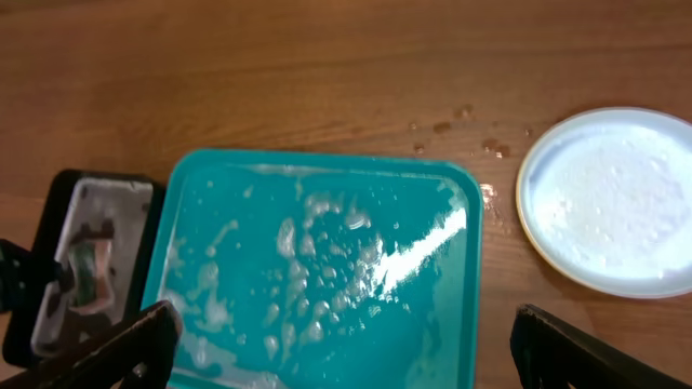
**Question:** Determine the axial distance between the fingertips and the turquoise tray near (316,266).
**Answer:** Approx. 277 mm.

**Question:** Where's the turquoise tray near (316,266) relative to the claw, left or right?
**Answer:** Left.

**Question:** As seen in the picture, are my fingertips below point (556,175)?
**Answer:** Yes.

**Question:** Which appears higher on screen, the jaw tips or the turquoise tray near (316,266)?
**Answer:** The turquoise tray near (316,266).

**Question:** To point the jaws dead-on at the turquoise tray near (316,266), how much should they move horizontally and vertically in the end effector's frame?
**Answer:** Left by 34 mm / down by 185 mm.

